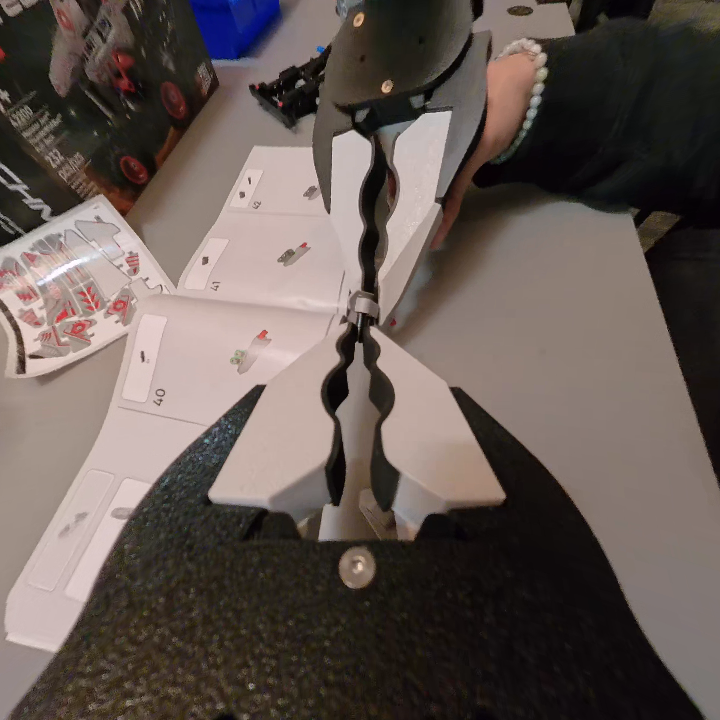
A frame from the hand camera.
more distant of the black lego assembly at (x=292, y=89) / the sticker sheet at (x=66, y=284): the black lego assembly
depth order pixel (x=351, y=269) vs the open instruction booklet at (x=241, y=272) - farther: the open instruction booklet at (x=241, y=272)
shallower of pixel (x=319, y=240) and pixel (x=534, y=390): pixel (x=534, y=390)
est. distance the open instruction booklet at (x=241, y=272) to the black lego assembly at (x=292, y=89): 255 mm
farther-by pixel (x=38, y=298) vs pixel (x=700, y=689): 106 mm
